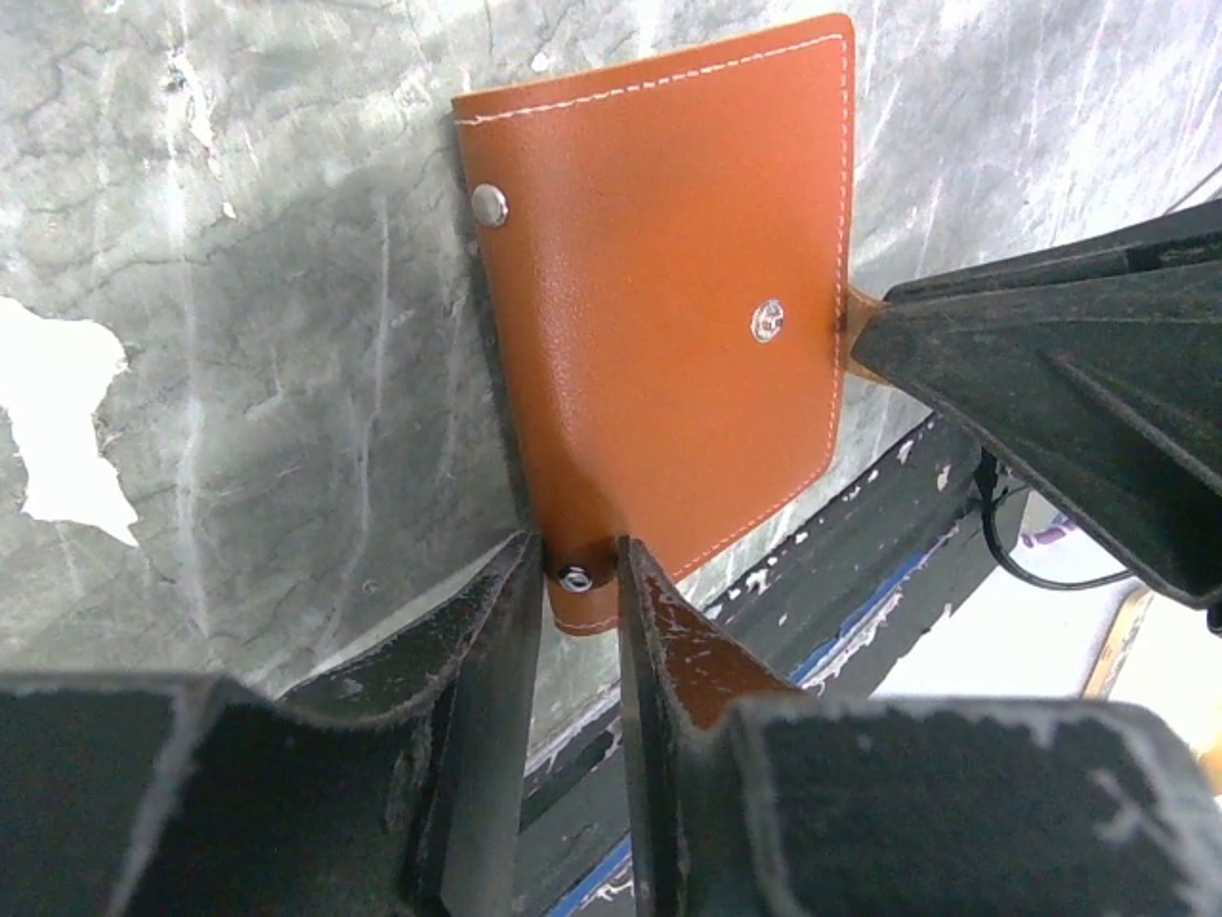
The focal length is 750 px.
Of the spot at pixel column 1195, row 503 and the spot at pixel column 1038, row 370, the spot at pixel column 1038, row 370 is lower.
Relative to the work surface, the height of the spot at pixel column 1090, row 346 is 0.078 m.
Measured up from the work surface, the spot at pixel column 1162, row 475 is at 0.091 m.
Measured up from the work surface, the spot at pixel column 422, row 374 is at 0.000 m.
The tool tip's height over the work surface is 0.022 m.
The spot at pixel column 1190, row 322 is 0.091 m above the work surface.
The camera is 0.119 m above the work surface.
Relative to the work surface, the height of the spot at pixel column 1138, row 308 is 0.084 m.
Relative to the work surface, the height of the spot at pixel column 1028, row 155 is 0.000 m.
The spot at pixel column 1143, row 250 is 0.077 m above the work surface.
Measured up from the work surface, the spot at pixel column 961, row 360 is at 0.058 m.
